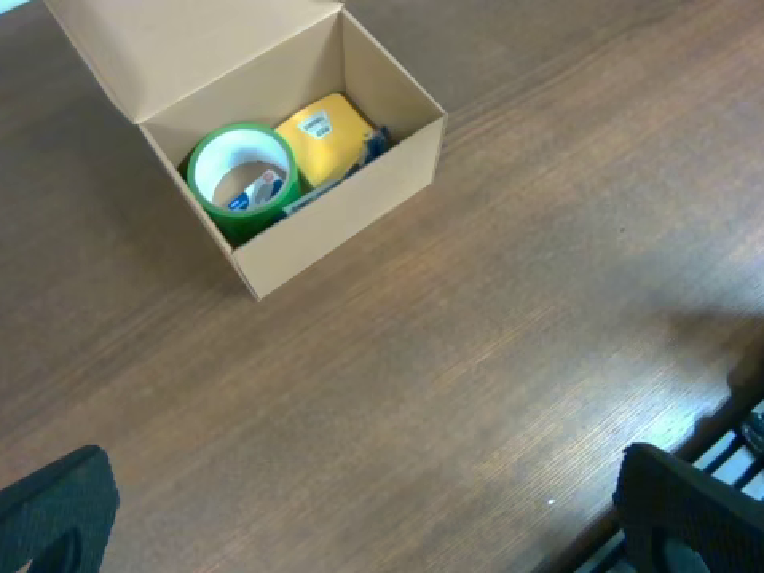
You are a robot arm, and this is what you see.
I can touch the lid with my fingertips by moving 16.3 cm left, 6.5 cm up and 35.9 cm forward.
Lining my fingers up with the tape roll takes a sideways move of 11.5 cm left.
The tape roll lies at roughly 45.4 cm from the camera.
